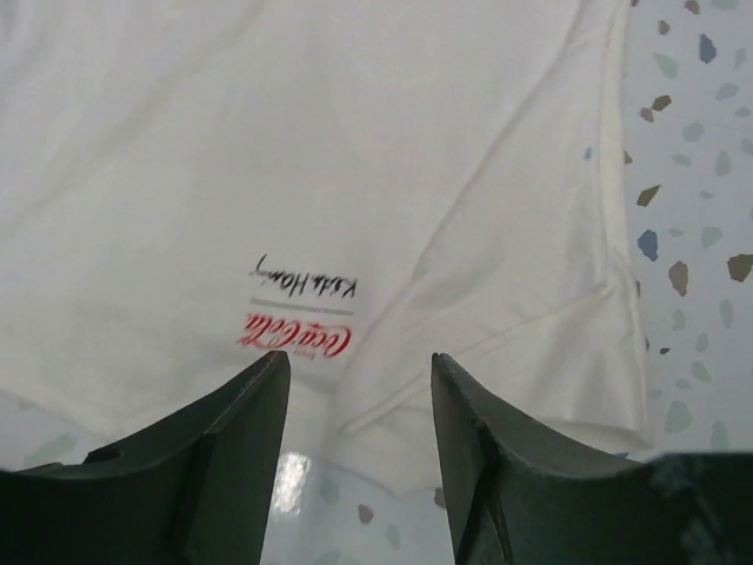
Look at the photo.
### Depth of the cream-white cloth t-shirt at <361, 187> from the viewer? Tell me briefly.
The distance between the lens and the cream-white cloth t-shirt at <361, 187> is 0.279 m.

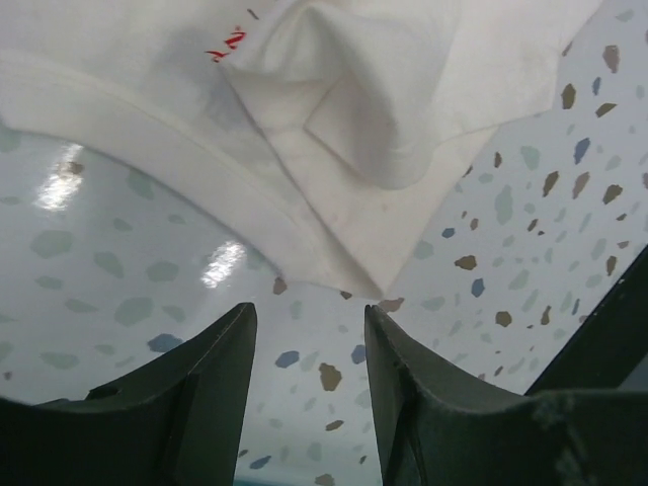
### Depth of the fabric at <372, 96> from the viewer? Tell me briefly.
The distance between the lens and the fabric at <372, 96> is 0.162 m.

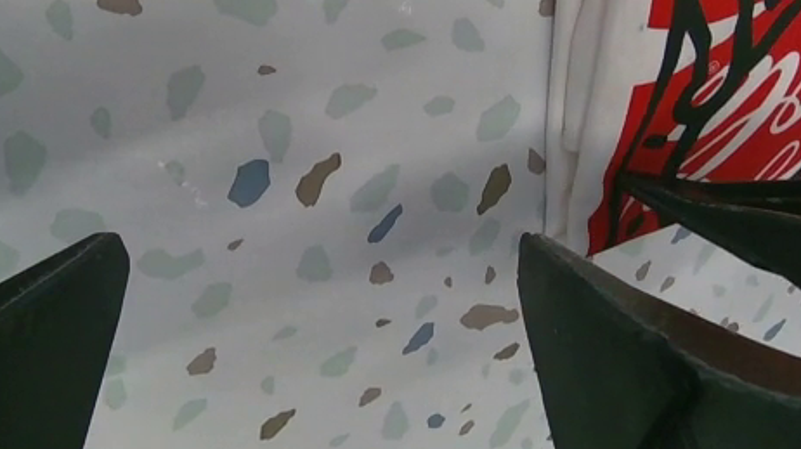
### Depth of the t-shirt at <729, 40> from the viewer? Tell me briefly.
The distance between the lens and the t-shirt at <729, 40> is 0.233 m.

